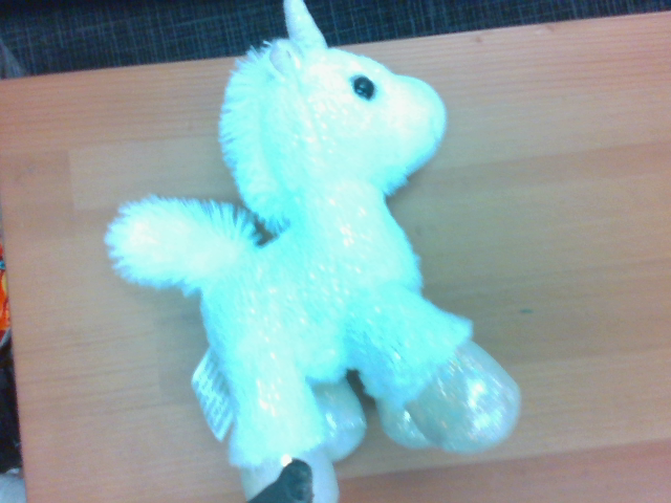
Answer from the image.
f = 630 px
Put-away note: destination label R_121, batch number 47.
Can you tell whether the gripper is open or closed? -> No, it can't be told from this view
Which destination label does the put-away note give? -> The note gives the destination label R_121.
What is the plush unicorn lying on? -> The plush unicorn is lying on a wooden surface.
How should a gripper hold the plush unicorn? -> Gently, around its soft body
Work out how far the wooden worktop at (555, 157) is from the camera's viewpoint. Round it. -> roughly 33 centimeters
